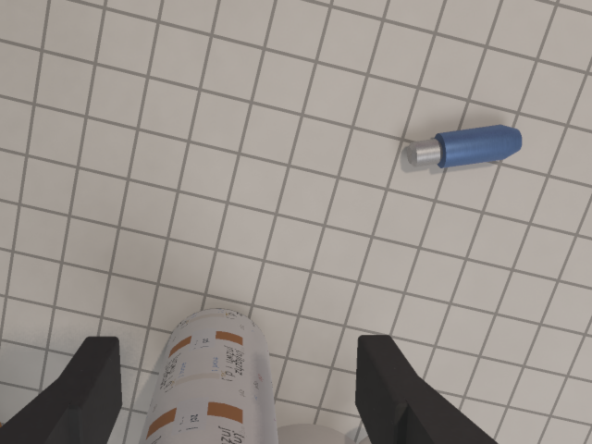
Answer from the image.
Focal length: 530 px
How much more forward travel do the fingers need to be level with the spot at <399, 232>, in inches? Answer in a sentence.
Depth-wise, along the approach, the spot at <399, 232> lies in front of the fingers by 5.4 inches.
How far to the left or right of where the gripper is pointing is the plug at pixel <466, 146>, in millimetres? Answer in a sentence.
Compared with the fingertips, the plug at pixel <466, 146> sits off to the side by 103 millimetres to the right.
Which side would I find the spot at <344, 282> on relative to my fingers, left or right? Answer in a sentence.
Compared with the jaws, the spot at <344, 282> is off to the right.
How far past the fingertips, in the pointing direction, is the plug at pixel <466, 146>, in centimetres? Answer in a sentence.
Looking down the gripper's axis, the fingertips are behind the plug at pixel <466, 146> by 12.0 centimetres.
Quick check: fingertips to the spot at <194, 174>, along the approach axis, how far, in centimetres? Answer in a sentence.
Counting only the direction the gripper points, the spot at <194, 174> is ahead of the jaw tips by 13.7 centimetres.
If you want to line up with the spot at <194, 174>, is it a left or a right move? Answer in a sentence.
The side of the gripper that the spot at <194, 174> is on is the left.
